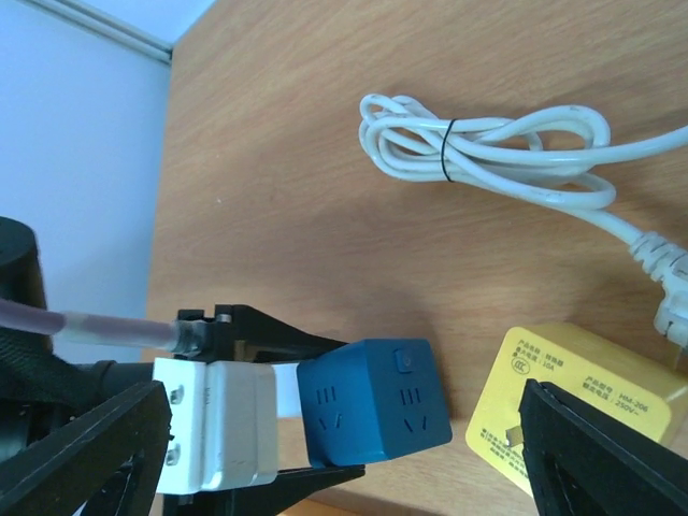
If this photo were cut into a left photo and a right photo, which one, left or right, would the white plug at pixel (675, 303) mostly fit into? Answer in JSON.

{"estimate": "right"}

If this image were split down the middle into two tiles, which tile would hold the white plug at pixel (675, 303), right or left? Answer in JSON.

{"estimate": "right"}

If the robot was trying to centre the yellow plastic cube adapter at pixel (577, 361), did its aim overshoot to the right? Answer in JSON.

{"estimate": "no"}

If the right half of the photo were blacked out, could you still see the yellow plastic cube adapter at pixel (577, 361)? Answer in JSON.

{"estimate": "no"}

